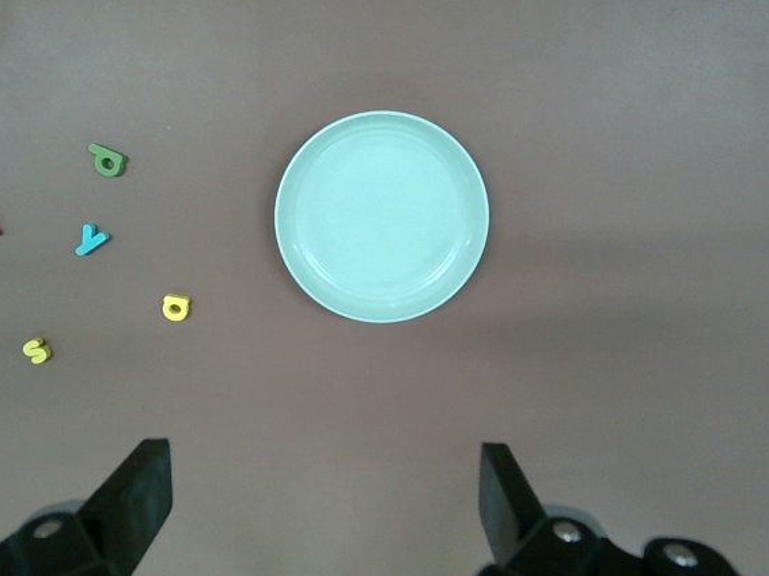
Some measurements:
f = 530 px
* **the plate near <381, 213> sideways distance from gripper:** 1in to the right
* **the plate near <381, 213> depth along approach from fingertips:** 14in
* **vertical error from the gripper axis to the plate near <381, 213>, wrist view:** 3in up
